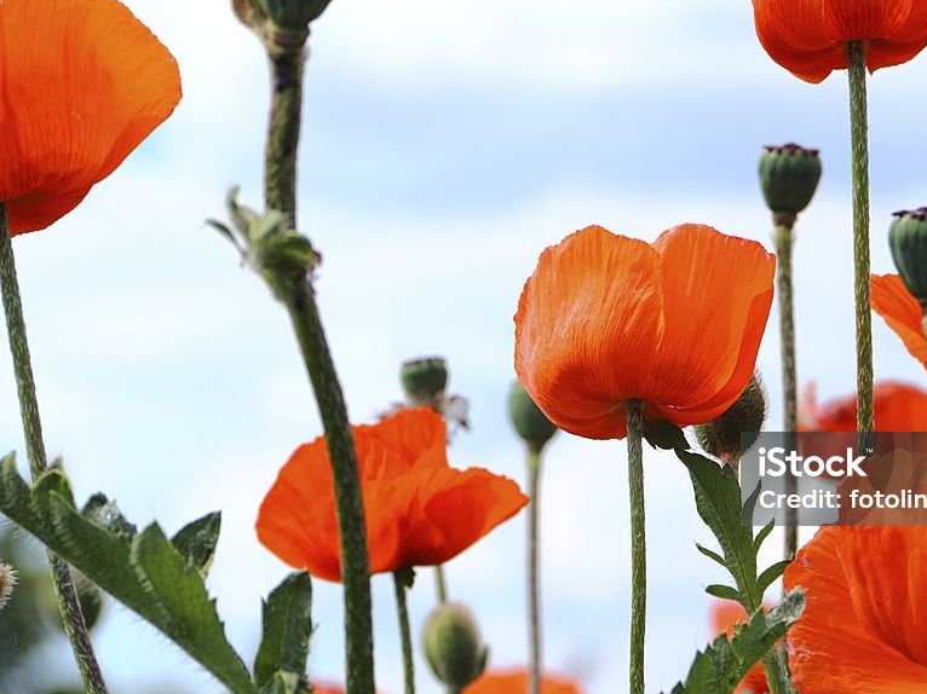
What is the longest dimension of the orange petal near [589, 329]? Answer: 6.8 centimetres.
